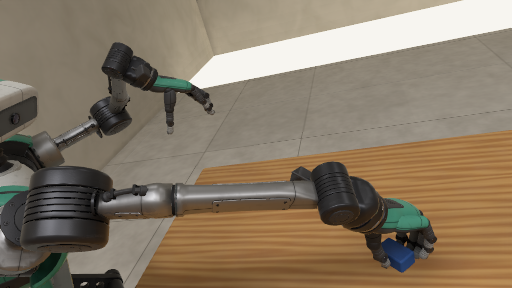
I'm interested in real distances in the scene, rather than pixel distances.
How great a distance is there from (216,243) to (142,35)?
4.303 metres

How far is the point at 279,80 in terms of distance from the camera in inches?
181.53

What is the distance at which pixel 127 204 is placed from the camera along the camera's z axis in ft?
1.394

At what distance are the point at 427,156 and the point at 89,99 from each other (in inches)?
133.79

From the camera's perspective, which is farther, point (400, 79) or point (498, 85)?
point (400, 79)

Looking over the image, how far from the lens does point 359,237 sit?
80.3cm

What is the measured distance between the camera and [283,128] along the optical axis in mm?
3385

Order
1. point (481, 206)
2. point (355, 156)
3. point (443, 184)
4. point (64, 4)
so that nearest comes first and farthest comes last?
1. point (481, 206)
2. point (443, 184)
3. point (355, 156)
4. point (64, 4)

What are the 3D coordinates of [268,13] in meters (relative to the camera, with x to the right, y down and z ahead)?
(0.211, -2.208, 6.272)

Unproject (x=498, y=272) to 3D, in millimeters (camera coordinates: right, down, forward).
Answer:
(422, 224, 646)

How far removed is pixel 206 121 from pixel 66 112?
136.7cm

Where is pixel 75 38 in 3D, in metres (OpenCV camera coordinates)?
(-1.734, -1.013, 3.560)

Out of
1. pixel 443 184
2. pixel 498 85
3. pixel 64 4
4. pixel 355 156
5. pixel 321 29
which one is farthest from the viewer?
pixel 321 29

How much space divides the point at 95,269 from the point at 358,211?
7.584ft

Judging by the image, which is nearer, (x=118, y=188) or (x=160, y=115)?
(x=118, y=188)

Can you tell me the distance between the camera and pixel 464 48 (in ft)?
12.829

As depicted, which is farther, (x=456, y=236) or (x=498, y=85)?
(x=498, y=85)

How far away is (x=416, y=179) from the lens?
3.022 feet

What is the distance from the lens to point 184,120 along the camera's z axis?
426.4 centimetres

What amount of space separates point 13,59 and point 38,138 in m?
2.382

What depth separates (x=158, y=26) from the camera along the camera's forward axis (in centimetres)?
507.7

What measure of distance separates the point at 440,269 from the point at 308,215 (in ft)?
1.037

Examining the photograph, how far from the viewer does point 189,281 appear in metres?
0.823
